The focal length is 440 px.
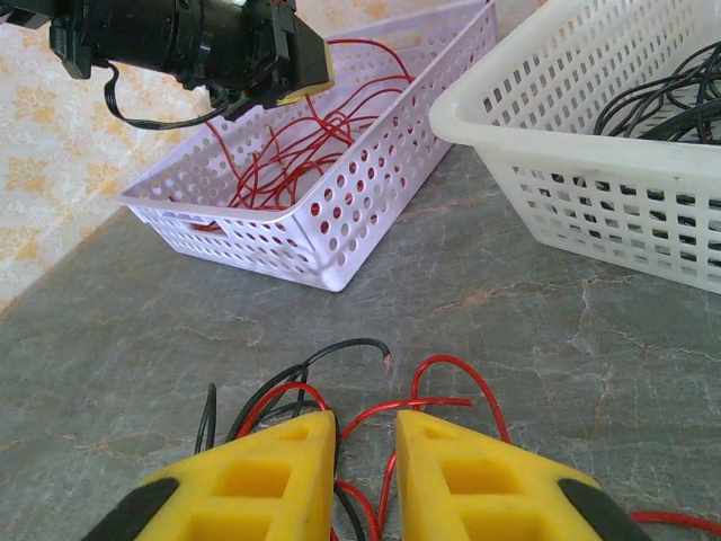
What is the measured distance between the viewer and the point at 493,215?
316 mm

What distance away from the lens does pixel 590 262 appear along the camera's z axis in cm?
25.6

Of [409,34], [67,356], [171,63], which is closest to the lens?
[171,63]

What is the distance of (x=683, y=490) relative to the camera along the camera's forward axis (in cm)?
16.5

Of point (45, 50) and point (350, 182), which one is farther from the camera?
point (45, 50)

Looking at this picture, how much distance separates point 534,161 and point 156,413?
0.287 meters

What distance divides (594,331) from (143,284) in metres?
0.406

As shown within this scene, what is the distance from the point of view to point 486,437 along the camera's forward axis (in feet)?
0.255

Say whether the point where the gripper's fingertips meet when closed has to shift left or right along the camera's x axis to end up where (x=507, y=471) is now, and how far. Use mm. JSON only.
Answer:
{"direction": "right", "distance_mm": 22}

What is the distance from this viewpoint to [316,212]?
0.283 metres

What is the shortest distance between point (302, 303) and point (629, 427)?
0.217m

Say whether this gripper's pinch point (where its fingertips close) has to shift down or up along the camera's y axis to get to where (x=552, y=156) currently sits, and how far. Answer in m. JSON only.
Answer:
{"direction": "up", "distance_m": 0.078}

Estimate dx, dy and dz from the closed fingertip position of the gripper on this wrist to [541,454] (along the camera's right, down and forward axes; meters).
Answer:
(0.077, 0.048, 0.099)

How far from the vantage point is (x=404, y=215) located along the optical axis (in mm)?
356

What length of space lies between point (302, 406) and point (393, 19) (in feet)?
1.415

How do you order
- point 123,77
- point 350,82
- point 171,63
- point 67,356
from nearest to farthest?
point 171,63, point 67,356, point 350,82, point 123,77

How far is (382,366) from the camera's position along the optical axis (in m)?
0.259

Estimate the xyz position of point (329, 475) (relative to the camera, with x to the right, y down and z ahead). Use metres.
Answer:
(-0.006, 0.038, 0.080)

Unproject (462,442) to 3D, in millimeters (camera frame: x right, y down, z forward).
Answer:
(17, 30, 75)

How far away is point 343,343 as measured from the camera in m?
0.280

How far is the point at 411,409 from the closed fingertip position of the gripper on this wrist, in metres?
0.150

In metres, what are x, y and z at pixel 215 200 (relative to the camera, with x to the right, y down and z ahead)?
(-0.165, -0.074, 0.485)

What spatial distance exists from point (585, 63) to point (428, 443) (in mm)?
310

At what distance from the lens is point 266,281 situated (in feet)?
1.200

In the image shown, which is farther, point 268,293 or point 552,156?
point 268,293

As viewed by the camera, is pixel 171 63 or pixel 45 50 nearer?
pixel 171 63

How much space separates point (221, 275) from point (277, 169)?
16.0cm
